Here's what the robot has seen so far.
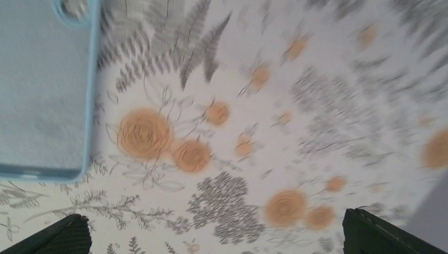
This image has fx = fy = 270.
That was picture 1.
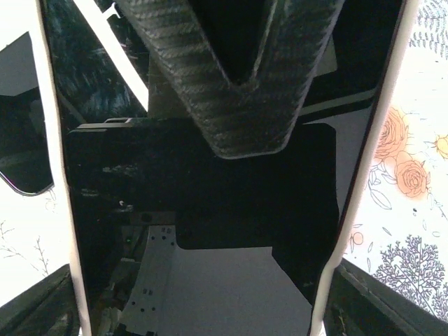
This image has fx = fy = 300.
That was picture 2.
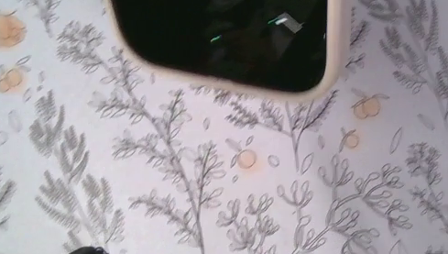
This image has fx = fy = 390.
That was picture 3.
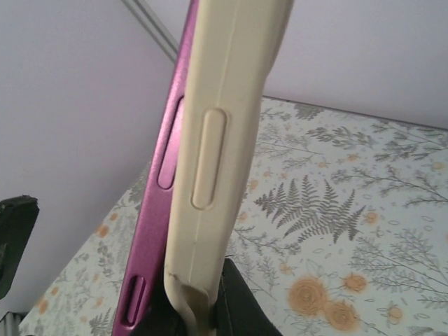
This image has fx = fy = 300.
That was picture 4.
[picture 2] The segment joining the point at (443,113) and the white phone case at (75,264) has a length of twenty-seven centimetres.
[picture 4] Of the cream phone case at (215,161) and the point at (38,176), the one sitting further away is the point at (38,176).
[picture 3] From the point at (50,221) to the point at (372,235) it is seventeen centimetres.
